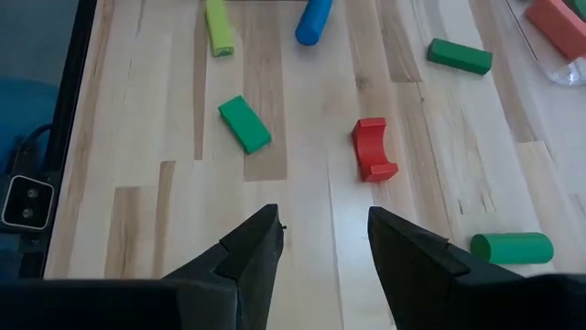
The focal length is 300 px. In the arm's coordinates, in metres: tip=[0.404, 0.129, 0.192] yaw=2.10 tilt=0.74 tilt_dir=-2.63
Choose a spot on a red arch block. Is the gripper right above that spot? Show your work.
Red arch block: at (379, 170)
Spot straight below the gripper: (305, 259)
Offset right in the picture ≈ 0.072 m
Offset up in the picture ≈ 0.082 m
Picture right, in the arm's axes = (cos(yaw), sin(yaw)) = (cos(2.10), sin(2.10)) = (-0.505, 0.863)
Picture up, in the arm's axes = (-sin(yaw), cos(yaw)) = (-0.863, -0.505)
Move = offset right × picture right + offset up × picture up = 0.072 × (-0.505, 0.863) + 0.082 × (-0.863, -0.505) = (-0.107, 0.021) m
Goal = tip + move = (0.404, 0.129) + (-0.107, 0.021) = (0.297, 0.150) m
Distance to move = √((-0.107)² + 0.021²) = 0.109 m
Lined up (within 0.02 m)? 0.109 ≥ 0.02, so no
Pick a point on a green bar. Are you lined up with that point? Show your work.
Green bar: at (450, 54)
Spot straight below the gripper: (305, 259)
Offset right in the picture ≈ 0.178 m
Offset up in the picture ≈ 0.237 m
Picture right, in the arm's axes = (cos(yaw), sin(yaw)) = (cos(2.10), sin(2.10)) = (-0.505, 0.863)
Picture up, in the arm's axes = (-sin(yaw), cos(yaw)) = (-0.863, -0.505)
Move = offset right × picture right + offset up × picture up = 0.178 × (-0.505, 0.863) + 0.237 × (-0.863, -0.505) = (-0.294, 0.034) m
Goal = tip + move = (0.404, 0.129) + (-0.294, 0.034) = (0.110, 0.163) m
Distance to move = √((-0.294)² + 0.034²) = 0.296 m
Lined up (within 0.02 m)? 0.296 ≥ 0.02, so no
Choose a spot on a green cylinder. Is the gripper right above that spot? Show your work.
Green cylinder: at (515, 247)
Spot straight below the gripper: (305, 259)
Offset right in the picture ≈ 0.194 m
Offset up in the picture ≈ 0.009 m
Picture right, in the arm's axes = (cos(yaw), sin(yaw)) = (cos(2.10), sin(2.10)) = (-0.505, 0.863)
Picture up, in the arm's axes = (-sin(yaw), cos(yaw)) = (-0.863, -0.505)
Move = offset right × picture right + offset up × picture up = 0.194 × (-0.505, 0.863) + 0.009 × (-0.863, -0.505) = (-0.106, 0.163) m
Goal = tip + move = (0.404, 0.129) + (-0.106, 0.163) = (0.298, 0.292) m
Distance to move = √((-0.106)² + 0.163²) = 0.194 m
Lined up (within 0.02 m)? 0.194 ≥ 0.02, so no
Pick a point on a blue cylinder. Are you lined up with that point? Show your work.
Blue cylinder: at (314, 17)
Spot straight below the gripper: (305, 259)
Offset right in the picture ≈ 0.011 m
Offset up in the picture ≈ 0.268 m
Picture right, in the arm's axes = (cos(yaw), sin(yaw)) = (cos(2.10), sin(2.10)) = (-0.505, 0.863)
Picture up, in the arm's axes = (-sin(yaw), cos(yaw)) = (-0.863, -0.505)
Move = offset right × picture right + offset up × picture up = 0.011 × (-0.505, 0.863) + 0.268 × (-0.863, -0.505) = (-0.237, -0.126) m
Goal = tip + move = (0.404, 0.129) + (-0.237, -0.126) = (0.167, 0.003) m
Distance to move = √((-0.237)² + (-0.126)²) = 0.268 m
Lined up (within 0.02 m)? 0.268 ≥ 0.02, so no
